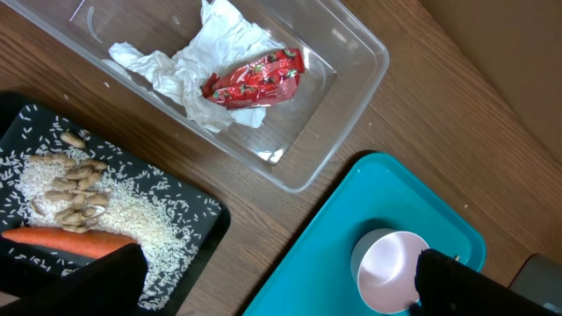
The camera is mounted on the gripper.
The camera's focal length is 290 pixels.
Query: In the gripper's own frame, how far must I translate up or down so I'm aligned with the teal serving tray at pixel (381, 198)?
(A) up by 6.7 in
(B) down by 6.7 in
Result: B
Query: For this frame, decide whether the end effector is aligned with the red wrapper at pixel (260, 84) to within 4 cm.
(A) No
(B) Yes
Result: B
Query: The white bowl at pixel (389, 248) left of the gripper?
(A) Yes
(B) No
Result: B
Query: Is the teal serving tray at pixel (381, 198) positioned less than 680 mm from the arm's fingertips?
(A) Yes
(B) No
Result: A
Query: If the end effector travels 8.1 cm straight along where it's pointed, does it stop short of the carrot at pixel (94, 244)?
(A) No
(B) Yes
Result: B
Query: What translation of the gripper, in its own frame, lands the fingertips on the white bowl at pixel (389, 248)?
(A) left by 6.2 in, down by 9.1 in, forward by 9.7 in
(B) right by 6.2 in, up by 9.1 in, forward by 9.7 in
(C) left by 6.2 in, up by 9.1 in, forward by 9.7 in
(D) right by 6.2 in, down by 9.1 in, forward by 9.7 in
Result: D
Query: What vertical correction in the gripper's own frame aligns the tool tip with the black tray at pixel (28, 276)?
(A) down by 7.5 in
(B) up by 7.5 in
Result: A
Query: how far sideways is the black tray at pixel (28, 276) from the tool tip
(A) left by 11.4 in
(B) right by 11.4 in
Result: A
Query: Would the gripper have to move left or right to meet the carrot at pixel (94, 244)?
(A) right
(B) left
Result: B
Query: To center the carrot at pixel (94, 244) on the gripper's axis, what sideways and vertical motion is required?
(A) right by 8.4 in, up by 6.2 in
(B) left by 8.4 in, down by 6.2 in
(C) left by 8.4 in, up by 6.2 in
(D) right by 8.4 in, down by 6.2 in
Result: B
